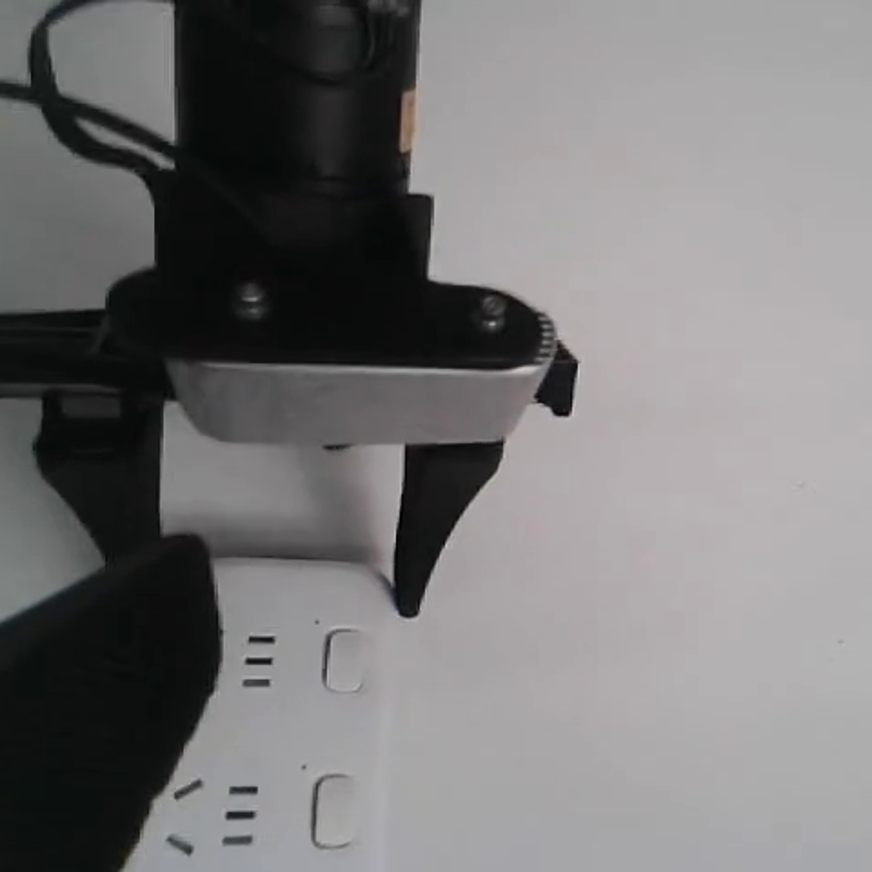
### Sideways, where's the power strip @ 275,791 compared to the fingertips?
Left by 83 millimetres

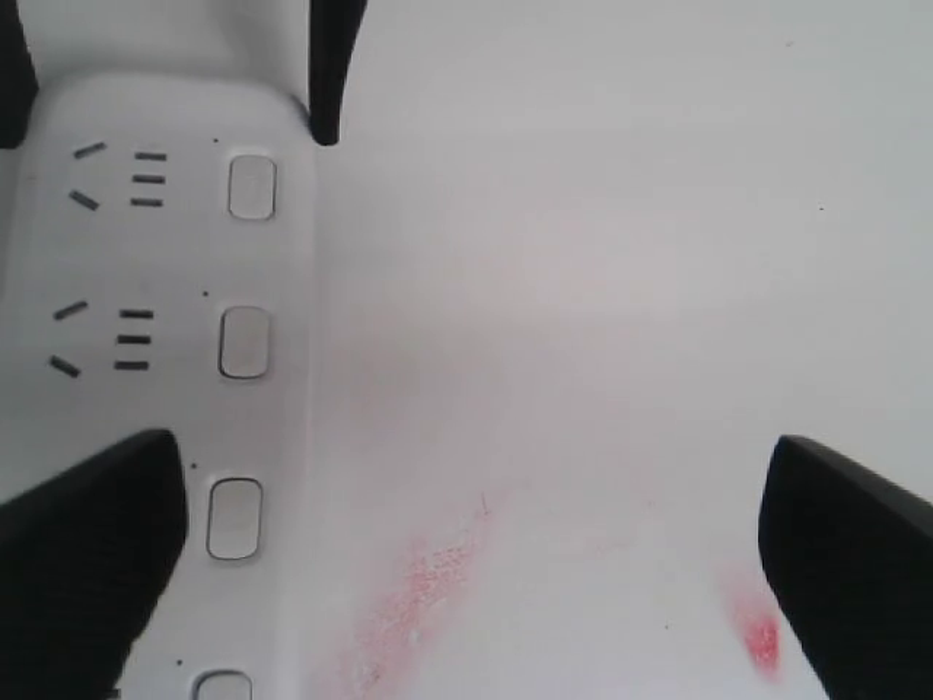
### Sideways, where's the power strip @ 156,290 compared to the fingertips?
Left by 77 millimetres

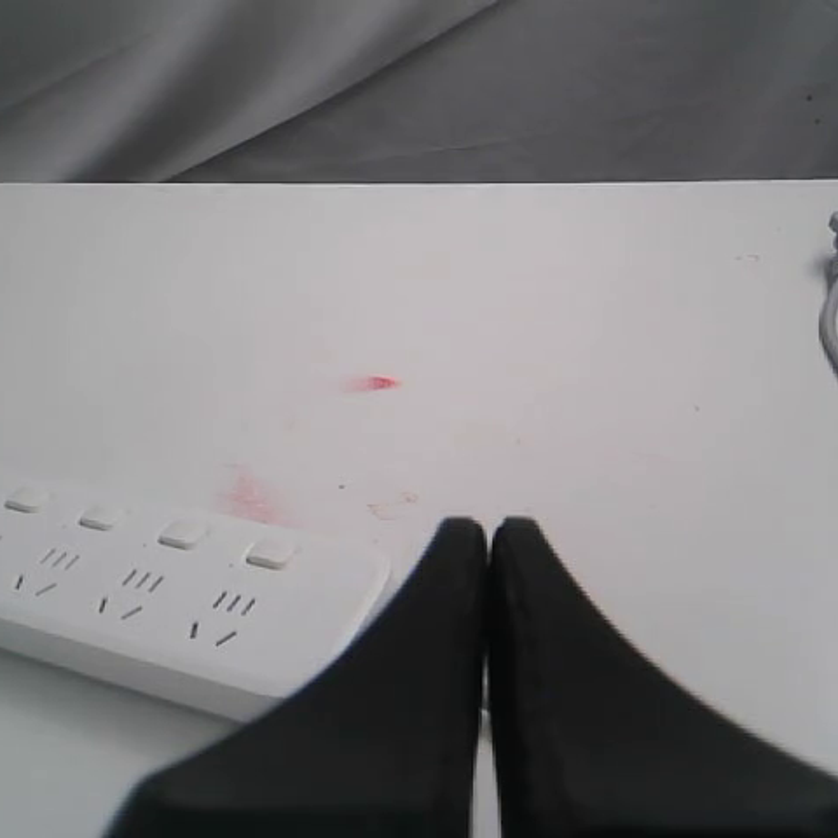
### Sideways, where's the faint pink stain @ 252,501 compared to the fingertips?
Left by 104 millimetres

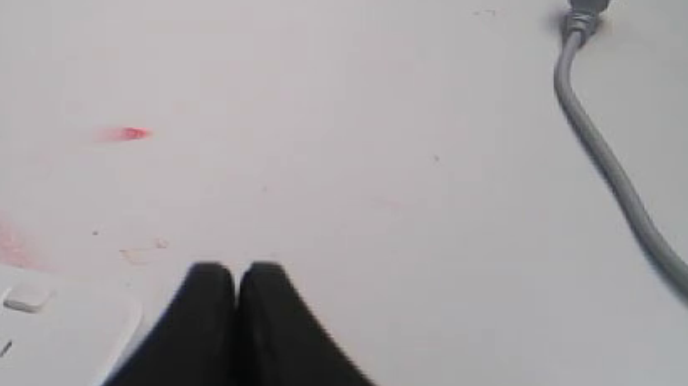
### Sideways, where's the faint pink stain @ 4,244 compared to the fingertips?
Left by 108 millimetres

